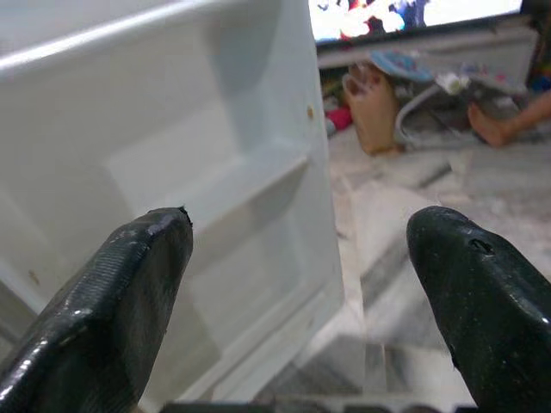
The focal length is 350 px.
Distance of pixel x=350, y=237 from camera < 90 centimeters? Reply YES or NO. NO
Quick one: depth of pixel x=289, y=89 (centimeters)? Its depth is about 46.9 centimeters.
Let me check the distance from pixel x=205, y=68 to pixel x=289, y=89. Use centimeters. My estimate is 11.7 centimeters.
